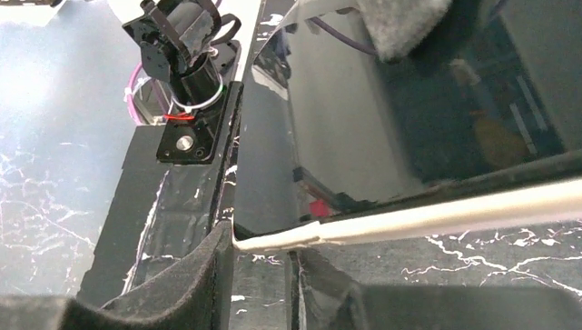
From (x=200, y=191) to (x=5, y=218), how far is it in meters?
0.241

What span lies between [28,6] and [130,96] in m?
0.353

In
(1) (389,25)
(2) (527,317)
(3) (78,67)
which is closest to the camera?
(2) (527,317)

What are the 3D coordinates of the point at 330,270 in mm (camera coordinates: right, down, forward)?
(10, 25, 94)

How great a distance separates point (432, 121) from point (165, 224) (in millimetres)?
388

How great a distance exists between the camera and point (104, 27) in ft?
2.069

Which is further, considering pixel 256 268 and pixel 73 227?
pixel 73 227

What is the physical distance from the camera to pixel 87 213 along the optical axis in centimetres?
43.0

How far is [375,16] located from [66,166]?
50.4 cm

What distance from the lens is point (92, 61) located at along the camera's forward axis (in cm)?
58.6

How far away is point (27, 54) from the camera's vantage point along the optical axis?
629 millimetres

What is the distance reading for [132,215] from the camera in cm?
41.8

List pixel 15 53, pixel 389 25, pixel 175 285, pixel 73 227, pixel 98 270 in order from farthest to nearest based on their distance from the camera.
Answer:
1. pixel 15 53
2. pixel 73 227
3. pixel 98 270
4. pixel 175 285
5. pixel 389 25

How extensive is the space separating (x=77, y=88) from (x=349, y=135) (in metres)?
0.585

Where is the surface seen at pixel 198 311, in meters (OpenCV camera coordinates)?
(-0.020, 0.031, 0.082)

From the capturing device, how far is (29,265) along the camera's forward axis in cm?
40.5

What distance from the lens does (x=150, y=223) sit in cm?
40.9

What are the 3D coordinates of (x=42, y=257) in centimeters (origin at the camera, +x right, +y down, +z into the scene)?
(-26.7, 9.9, 40.8)

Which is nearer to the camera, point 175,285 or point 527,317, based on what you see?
point 527,317

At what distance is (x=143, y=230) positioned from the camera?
406mm

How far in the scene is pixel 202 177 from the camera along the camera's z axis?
0.433 metres

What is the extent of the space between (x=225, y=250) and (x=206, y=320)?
33mm

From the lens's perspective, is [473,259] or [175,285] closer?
[175,285]
